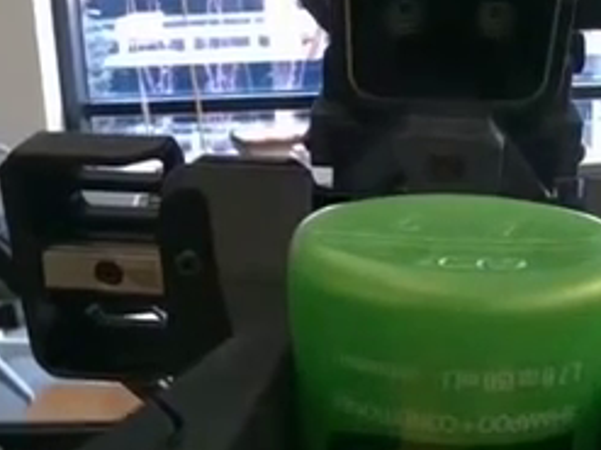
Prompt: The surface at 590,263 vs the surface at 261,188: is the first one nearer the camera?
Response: Yes.

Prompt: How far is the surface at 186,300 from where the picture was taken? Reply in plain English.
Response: 15.8cm.

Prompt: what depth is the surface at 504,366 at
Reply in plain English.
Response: It's roughly 7.2cm from the lens.

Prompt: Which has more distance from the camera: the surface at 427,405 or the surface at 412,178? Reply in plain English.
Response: I'd go with the surface at 412,178.

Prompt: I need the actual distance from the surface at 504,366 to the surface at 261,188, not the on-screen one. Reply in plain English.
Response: 8.3cm

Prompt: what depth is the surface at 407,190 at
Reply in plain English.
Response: Maybe 17.5cm.

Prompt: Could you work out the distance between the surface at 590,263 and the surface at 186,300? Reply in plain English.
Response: The distance is about 9.8cm.

